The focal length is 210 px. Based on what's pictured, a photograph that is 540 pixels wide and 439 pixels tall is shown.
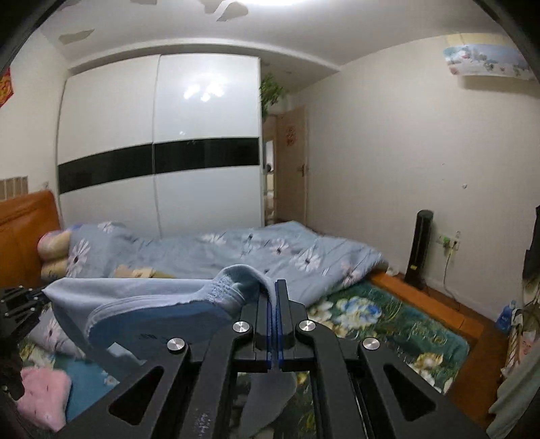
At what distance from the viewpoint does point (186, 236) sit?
1748 millimetres

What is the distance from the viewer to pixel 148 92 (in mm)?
1288

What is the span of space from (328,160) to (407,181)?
1.19m

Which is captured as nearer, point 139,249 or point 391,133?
point 139,249

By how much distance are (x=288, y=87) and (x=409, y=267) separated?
305.8 cm

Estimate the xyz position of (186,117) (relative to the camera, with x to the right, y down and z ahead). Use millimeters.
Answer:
(-725, -991, 1507)

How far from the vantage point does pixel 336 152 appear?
2390 millimetres

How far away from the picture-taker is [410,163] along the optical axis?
4.933 ft

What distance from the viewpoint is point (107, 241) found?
0.94m

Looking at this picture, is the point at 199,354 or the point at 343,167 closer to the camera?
the point at 199,354

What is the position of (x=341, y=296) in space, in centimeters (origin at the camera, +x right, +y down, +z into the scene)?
(32.2, 28.9, 84.4)

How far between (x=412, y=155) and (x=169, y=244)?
221.0 cm

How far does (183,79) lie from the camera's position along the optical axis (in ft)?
4.52

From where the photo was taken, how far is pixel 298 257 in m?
1.12

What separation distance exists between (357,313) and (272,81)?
217.4 cm

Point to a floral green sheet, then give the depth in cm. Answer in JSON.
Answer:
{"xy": [387, 321], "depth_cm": 65.9}

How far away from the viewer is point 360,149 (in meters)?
2.03

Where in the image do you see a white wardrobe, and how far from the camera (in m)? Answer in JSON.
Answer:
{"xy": [162, 145], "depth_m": 1.497}

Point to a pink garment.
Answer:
[40, 398]

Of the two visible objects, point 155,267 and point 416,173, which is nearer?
point 155,267
